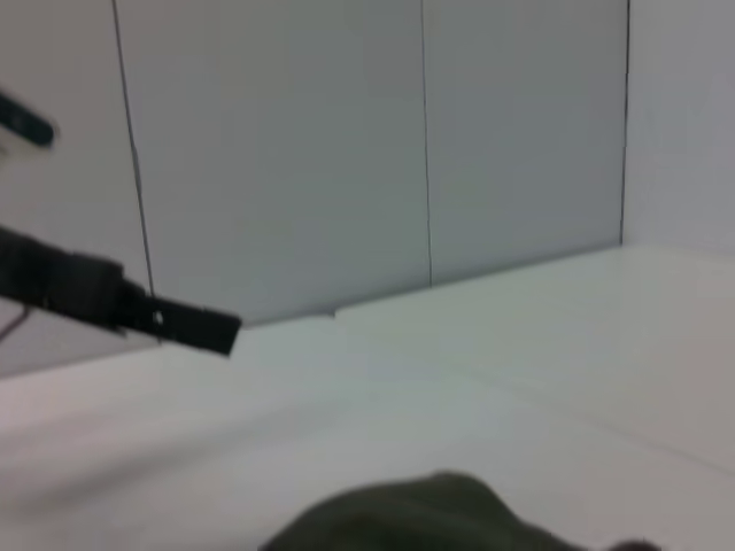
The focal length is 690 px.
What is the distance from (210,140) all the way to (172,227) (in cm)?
10.9

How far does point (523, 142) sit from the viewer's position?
3.470 ft

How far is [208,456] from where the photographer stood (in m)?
0.519

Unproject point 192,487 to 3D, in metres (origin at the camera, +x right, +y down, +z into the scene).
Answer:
(-0.123, 0.142, 0.474)

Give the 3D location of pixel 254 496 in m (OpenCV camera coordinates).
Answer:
(-0.078, 0.142, 0.456)

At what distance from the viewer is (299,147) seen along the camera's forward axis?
2.816 feet

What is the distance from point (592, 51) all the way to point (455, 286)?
437 millimetres

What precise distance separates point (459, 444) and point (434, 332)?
284 mm

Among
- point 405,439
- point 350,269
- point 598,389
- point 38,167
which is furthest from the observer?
point 350,269

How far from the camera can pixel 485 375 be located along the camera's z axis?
64.7 cm

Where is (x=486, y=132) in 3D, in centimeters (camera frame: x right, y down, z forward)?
(16.4, -21.3, 101.6)

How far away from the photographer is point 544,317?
2.700ft

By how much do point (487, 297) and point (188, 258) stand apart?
0.389 metres

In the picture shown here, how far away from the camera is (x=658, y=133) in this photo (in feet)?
3.648

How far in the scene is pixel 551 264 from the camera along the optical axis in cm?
111.2

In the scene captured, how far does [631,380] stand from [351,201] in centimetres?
43.7

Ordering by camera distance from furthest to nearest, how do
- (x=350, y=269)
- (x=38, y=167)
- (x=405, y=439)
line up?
(x=350, y=269), (x=38, y=167), (x=405, y=439)

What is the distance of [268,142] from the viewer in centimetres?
83.5

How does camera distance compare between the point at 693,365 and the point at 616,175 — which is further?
the point at 616,175

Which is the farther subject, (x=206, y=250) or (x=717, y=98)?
(x=717, y=98)

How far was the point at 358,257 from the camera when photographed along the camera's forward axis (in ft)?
3.073

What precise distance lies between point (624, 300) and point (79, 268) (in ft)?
2.235
